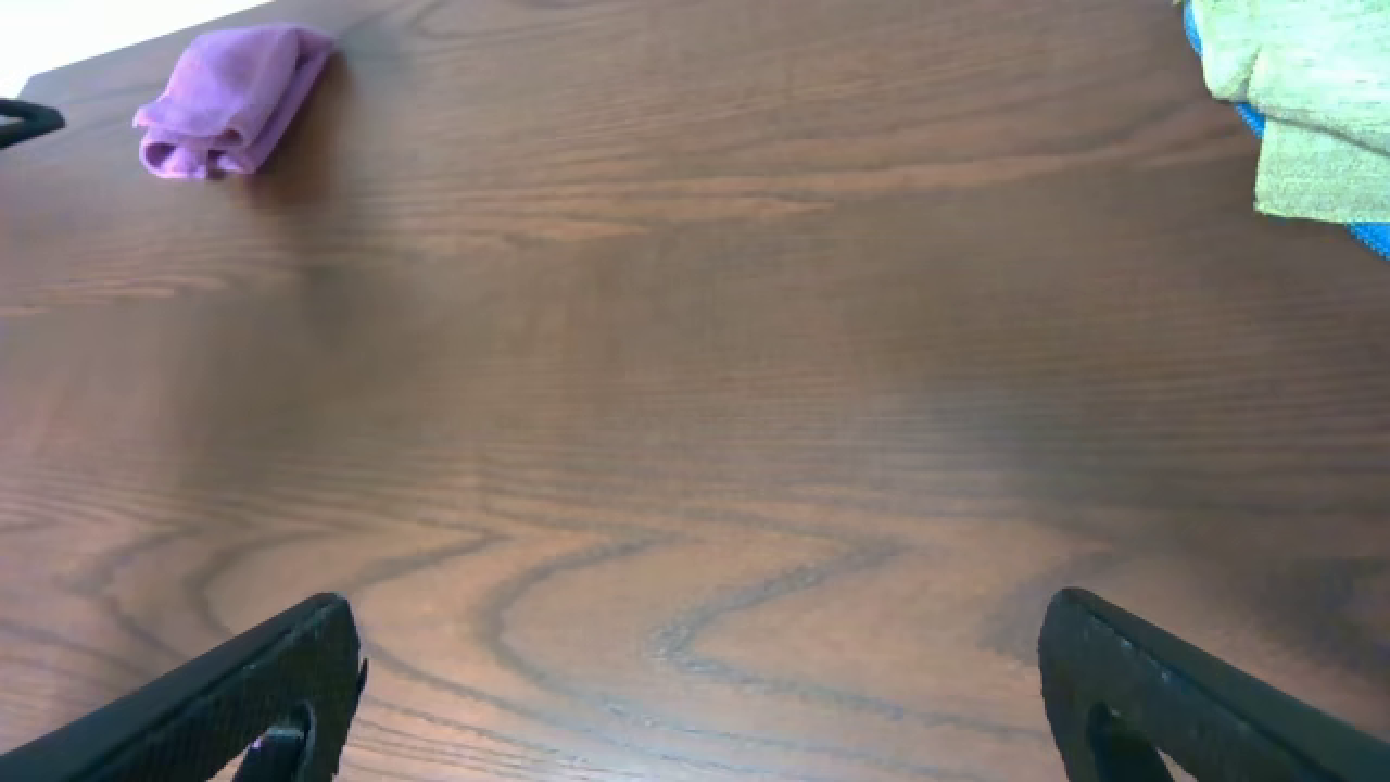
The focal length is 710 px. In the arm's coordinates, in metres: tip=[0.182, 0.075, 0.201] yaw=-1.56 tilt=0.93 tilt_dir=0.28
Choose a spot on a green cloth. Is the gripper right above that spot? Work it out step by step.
Green cloth: at (1295, 53)
Going straight down, the gripper lands at: (873, 703)
Offset right in the picture ≈ 0.198 m
Offset up in the picture ≈ 0.238 m
Picture right, in the arm's axes = (cos(yaw), sin(yaw)) = (cos(-1.56), sin(-1.56)) = (0.011, -1.000)
Picture up, in the arm's axes = (-sin(yaw), cos(yaw)) = (1.000, 0.011)
Move = offset right * picture right + offset up * picture up = 0.198 * (0.011, -1.000) + 0.238 * (1.000, 0.011) = (0.240, -0.195) m
New position = tip + move = (0.182, 0.075) + (0.240, -0.195) = (0.422, -0.120) m
Length of the move = sqrt(0.240^2 + (-0.195)^2) = 0.309 m
Lined up (within 0.02 m)? 0.309 >= 0.02, so no
